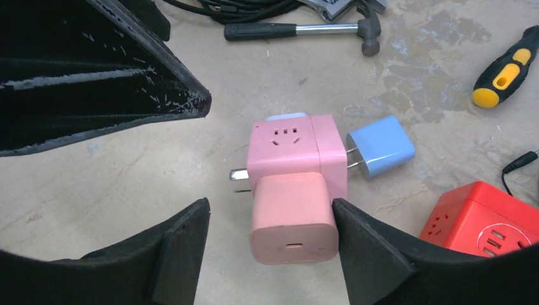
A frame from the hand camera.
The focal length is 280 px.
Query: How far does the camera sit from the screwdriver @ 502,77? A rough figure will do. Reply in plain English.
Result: Roughly 23 centimetres from the viewpoint.
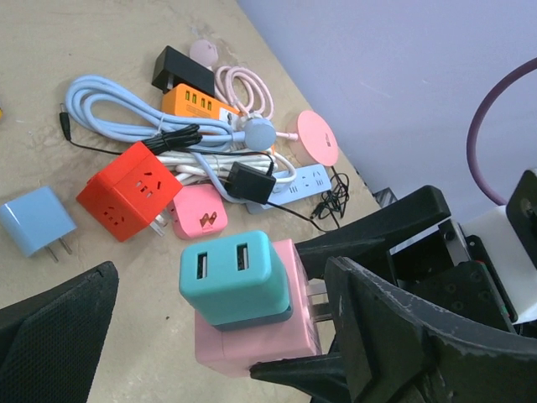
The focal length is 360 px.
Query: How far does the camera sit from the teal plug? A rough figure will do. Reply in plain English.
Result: Roughly 14 centimetres from the viewpoint.
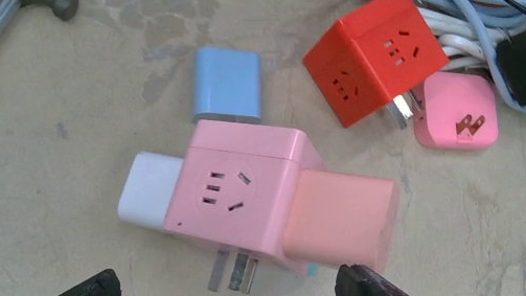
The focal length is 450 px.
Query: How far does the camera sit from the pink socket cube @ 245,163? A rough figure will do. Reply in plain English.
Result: Roughly 20 centimetres from the viewpoint.
